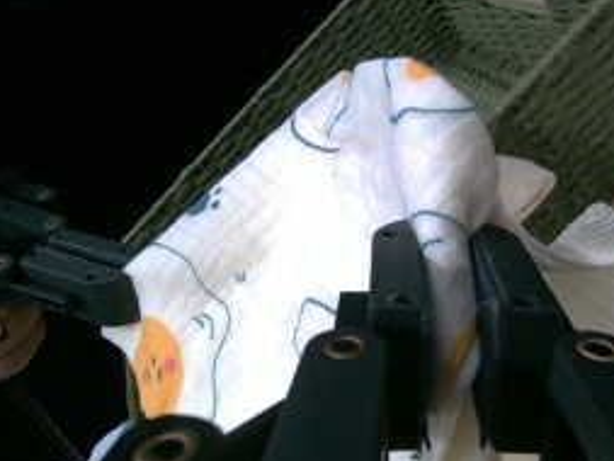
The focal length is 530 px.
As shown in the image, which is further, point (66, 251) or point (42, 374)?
point (42, 374)

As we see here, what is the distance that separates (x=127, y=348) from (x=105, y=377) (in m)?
1.22

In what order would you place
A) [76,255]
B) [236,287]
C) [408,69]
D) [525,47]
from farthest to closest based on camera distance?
[525,47] > [76,255] > [236,287] > [408,69]

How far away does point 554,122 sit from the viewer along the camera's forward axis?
27.3cm

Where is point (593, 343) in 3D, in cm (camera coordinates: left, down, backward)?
(-3.9, 1.5, -6.7)

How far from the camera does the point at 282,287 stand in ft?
0.55

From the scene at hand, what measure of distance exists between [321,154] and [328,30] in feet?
1.06

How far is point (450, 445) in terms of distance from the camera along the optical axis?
8.6 centimetres

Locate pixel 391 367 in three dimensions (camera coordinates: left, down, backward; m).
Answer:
(-0.012, 0.020, -0.076)

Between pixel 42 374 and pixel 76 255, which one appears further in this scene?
pixel 42 374

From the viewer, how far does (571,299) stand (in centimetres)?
30.4

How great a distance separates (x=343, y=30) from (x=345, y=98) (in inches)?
12.65

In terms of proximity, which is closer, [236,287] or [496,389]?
[496,389]

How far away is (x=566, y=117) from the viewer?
274 millimetres

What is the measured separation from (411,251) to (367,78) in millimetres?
96

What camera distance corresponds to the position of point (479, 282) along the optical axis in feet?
0.29

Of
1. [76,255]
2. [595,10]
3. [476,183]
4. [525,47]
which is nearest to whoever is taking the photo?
[476,183]

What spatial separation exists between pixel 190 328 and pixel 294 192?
0.190ft

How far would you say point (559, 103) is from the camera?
268mm

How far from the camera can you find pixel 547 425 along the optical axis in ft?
0.23

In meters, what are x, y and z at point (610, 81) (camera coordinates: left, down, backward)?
(-0.170, -0.084, -0.273)

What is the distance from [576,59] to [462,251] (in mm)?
223

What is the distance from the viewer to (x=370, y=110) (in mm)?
165
